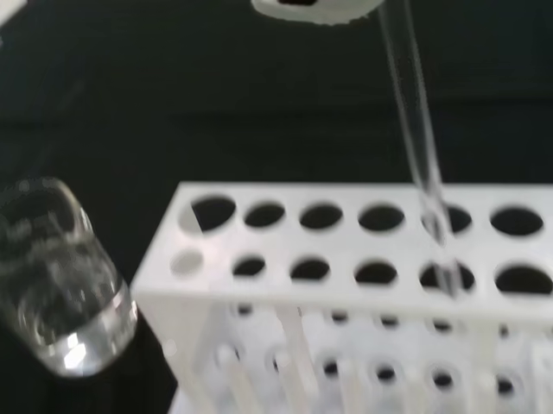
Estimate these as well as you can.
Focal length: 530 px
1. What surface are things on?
They appear to be on a dark, black surface.
2. How far away does the white test tube rack at x=346, y=285 sit from the point where this was shot?
8.7 inches
3. Out of the spot at pixel x=111, y=127 and the spot at pixel x=104, y=35, which is closer in?
The spot at pixel x=111, y=127
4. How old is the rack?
Can't tell from the photo.
5. Find the distance between the spot at pixel x=344, y=228 and the camera.
9.6 inches
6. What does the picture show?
A slightly blurry view of a white test tube rack with a clear glass tube at its holes, and a glass container holding clear liquid to the left, against a dark background.
